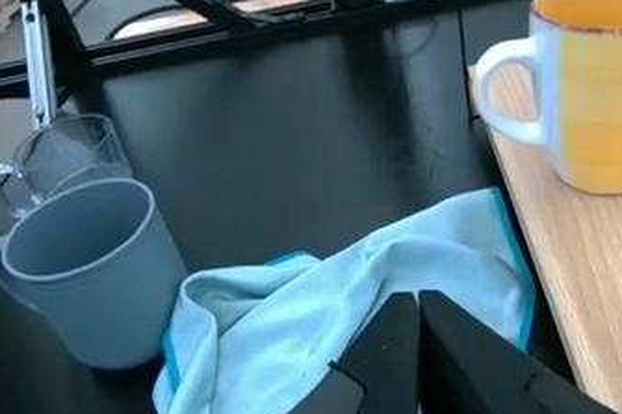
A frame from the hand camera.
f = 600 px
distance from the orange mug located at (609, 54) to the grey-blue mug located at (116, 303) is roughly 276 mm
The span of the grey-blue mug located at (116, 303) from edge to edge is 76 mm.
Of the orange mug located at (609, 54) and the grey-blue mug located at (116, 303), nearest the camera position is the orange mug.
The distance between the lens and the light blue cloth located at (268, 320) is 346 mm.
From where the picture was taken, the handle located at (507, 49) is about 332 mm away.
